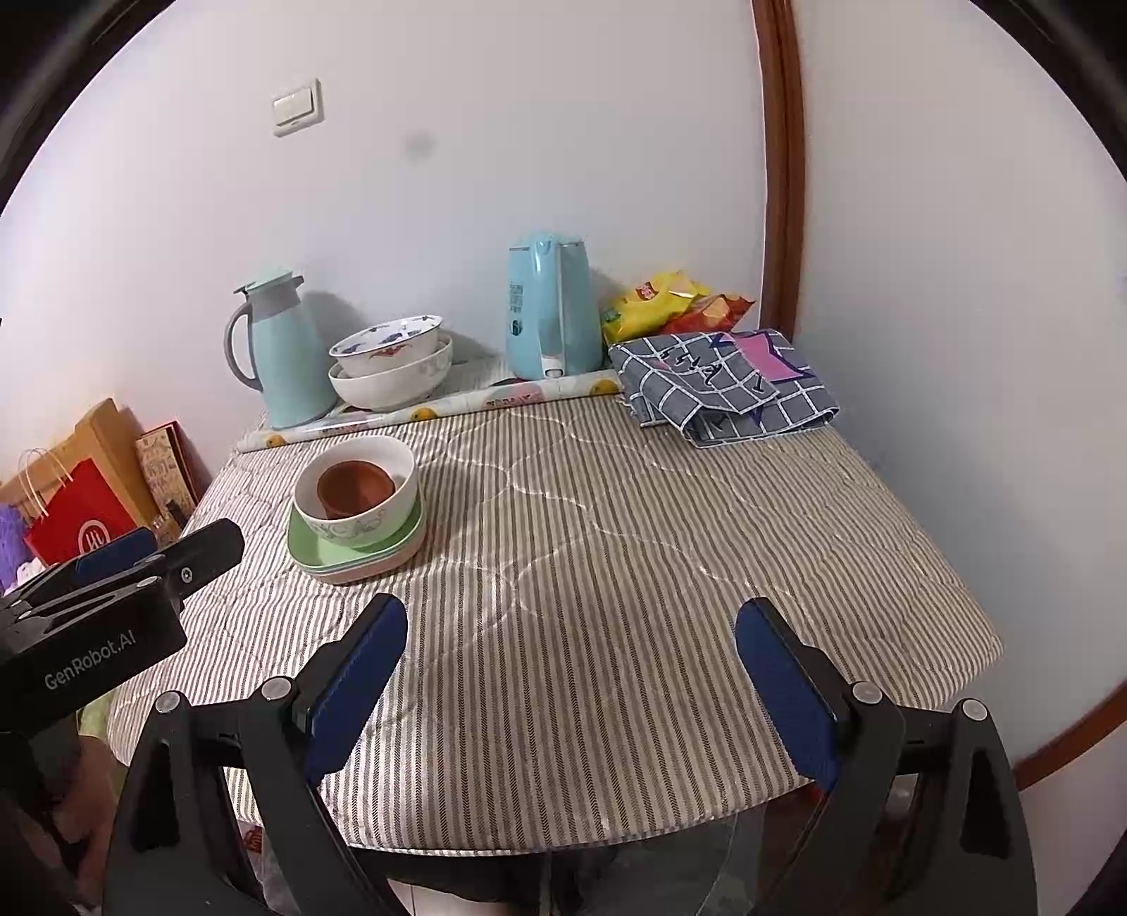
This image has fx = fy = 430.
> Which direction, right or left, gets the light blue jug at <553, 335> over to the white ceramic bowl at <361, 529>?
Left.
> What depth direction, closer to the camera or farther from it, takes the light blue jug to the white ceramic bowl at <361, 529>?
Closer.
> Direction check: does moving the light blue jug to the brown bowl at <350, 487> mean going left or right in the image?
Left.
